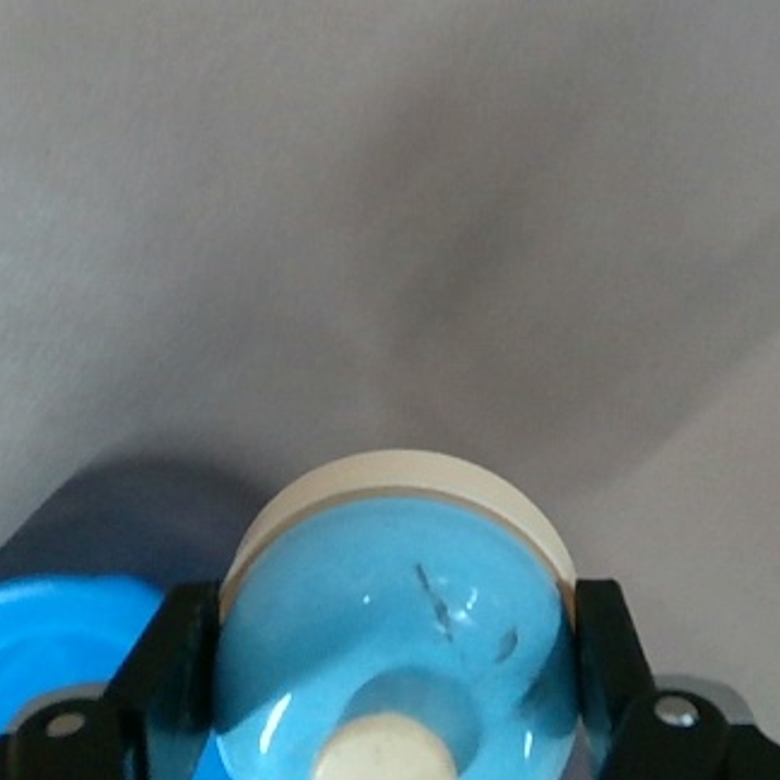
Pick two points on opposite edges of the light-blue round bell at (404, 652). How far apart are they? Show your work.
Actual size: about 5.3 cm
Edges: (217, 652), (574, 652)
Size in the image = 574 - 217 = 357 px
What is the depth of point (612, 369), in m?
0.209
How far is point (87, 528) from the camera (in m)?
0.220
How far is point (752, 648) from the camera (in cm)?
24.0
